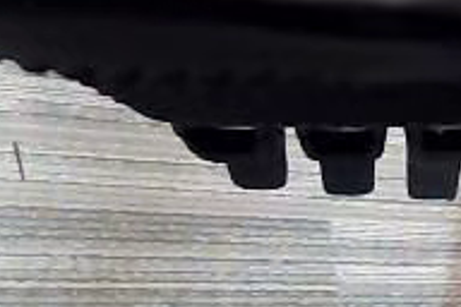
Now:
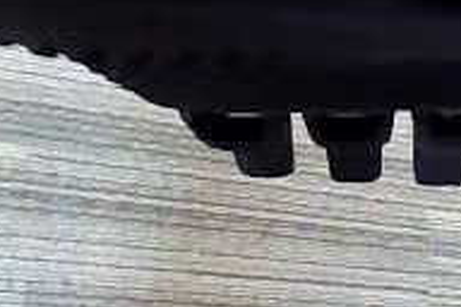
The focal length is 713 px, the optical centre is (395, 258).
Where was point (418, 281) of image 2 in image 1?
out of view
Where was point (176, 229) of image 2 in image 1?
out of view
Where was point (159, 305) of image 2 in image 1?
out of view
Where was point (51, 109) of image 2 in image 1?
out of view
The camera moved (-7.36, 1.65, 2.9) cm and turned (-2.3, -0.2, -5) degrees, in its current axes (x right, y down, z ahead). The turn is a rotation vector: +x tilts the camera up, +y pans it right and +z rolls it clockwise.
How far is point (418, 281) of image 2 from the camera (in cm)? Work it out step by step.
Same point in image 1: out of view, so can't triangulate
Depth by eye ≈ 55.3 cm
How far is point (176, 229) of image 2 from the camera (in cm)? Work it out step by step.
Same point in image 1: out of view, so can't triangulate
Depth by eye ≈ 49.7 cm
